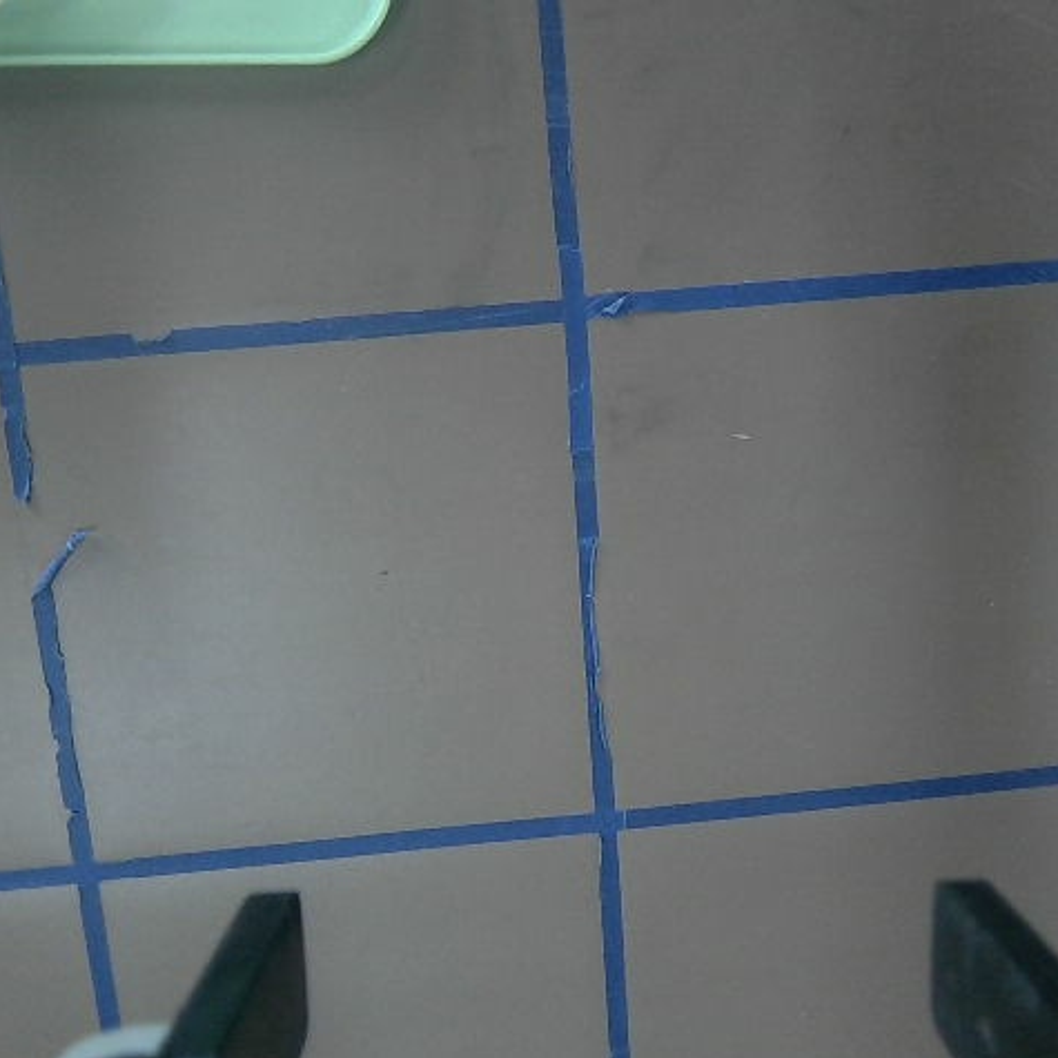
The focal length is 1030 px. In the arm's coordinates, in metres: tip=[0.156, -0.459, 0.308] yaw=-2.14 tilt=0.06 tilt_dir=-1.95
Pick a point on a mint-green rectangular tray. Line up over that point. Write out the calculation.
Mint-green rectangular tray: pixel (23, 32)
Where the gripper would land: (525, 602)
Gap right in the image ≈ -0.197 m
Gap up in the image ≈ 0.242 m
Image right, in the arm's axes = (cos(yaw), sin(yaw)) = (cos(-2.14), sin(-2.14)) = (-0.539, -0.842)
Image up, in the arm's axes = (-sin(yaw), cos(yaw)) = (0.842, -0.539)
Move = gap right * image right + gap up * image up = -0.197 * (-0.539, -0.842) + 0.242 * (0.842, -0.539) = (0.310, 0.035) m
Target = tip + move = (0.156, -0.459) + (0.310, 0.035) = (0.466, -0.424) m
Distance to move = sqrt(0.310^2 + 0.035^2) = 0.312 m
Already lined up (within 0.02 m)? 0.312 >= 0.02, so no
